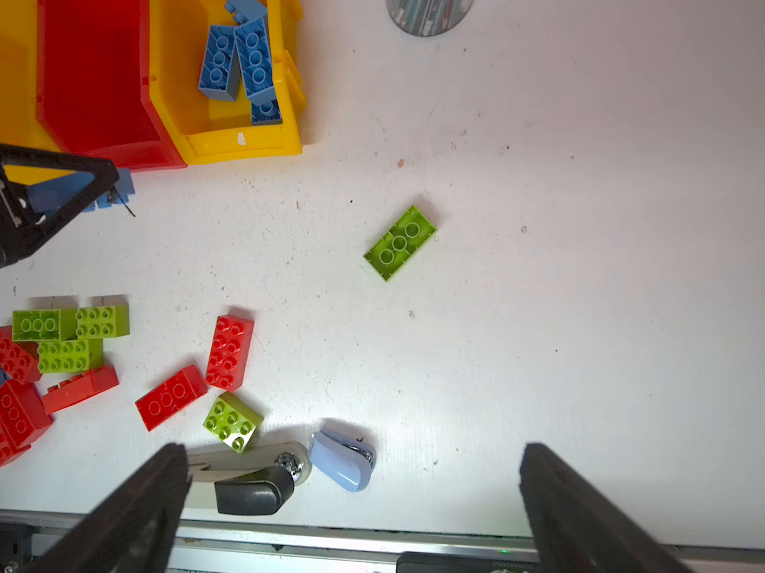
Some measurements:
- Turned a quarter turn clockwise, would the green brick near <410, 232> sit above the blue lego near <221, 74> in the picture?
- No
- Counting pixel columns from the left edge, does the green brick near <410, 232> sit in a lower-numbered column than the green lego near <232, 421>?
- No
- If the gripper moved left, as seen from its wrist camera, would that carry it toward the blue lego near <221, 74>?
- Yes
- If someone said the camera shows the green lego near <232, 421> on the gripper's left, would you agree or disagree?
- Agree
